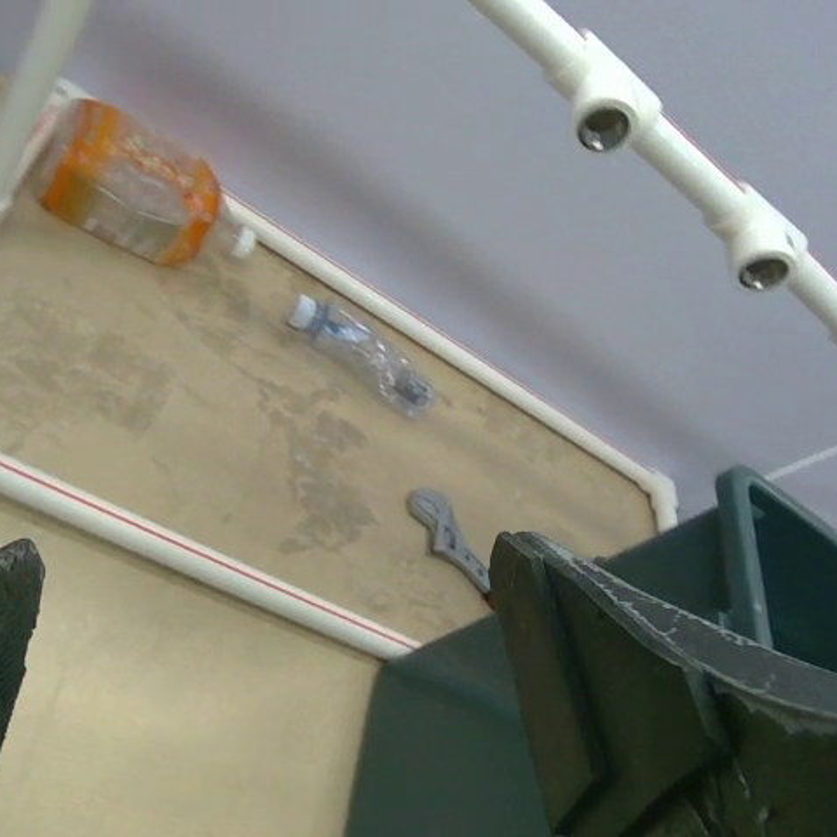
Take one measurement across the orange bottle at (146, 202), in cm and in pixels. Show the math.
Physical span ≈ 10.8 cm
Endpoints: (124, 248), (176, 145)
Span in pixels = √((176 - 124)² + (248 - 145)²) = 115 px
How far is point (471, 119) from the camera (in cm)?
68.5
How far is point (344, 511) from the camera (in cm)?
69.9
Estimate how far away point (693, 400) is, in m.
0.92
